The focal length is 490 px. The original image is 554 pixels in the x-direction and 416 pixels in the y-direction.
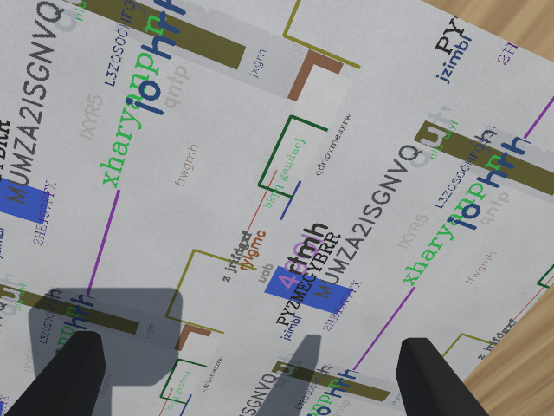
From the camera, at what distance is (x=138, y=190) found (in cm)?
14.0

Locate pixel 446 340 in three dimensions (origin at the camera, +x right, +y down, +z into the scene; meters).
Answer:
(0.060, 0.047, 0.178)

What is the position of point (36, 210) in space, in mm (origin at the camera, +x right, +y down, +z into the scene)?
(-71, 1, 141)

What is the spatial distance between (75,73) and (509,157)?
0.394ft

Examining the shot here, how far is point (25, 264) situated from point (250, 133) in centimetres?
8.4

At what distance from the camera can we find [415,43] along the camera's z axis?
0.405 feet

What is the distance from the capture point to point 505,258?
0.160 metres

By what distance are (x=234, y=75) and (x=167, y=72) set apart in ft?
0.056

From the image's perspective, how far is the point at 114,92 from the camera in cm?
12.5

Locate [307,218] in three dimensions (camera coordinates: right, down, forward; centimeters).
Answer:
(0.9, 0.3, 14.8)

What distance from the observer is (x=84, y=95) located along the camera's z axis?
0.409ft

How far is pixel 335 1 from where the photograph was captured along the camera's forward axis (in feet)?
0.384

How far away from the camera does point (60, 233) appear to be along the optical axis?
5.74 inches

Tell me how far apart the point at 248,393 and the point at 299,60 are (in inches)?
5.00

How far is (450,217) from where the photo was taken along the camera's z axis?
151 millimetres

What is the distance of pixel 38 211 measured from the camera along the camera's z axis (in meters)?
0.142
